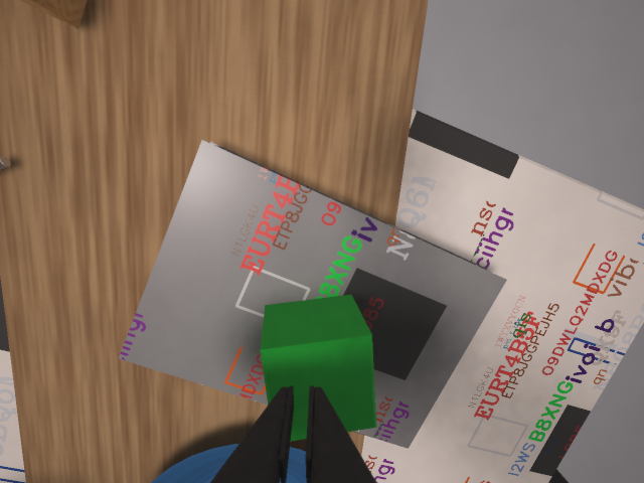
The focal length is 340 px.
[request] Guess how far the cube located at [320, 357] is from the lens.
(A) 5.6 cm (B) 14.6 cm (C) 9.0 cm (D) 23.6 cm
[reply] B
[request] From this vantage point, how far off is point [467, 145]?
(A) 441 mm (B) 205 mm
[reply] B
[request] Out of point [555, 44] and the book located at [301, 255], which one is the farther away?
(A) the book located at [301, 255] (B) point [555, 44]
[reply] B
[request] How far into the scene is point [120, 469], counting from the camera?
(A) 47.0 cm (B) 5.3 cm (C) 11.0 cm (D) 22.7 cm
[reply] D
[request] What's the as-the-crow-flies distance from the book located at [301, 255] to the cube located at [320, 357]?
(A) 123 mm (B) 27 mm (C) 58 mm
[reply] C
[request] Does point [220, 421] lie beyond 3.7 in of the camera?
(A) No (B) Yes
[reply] B
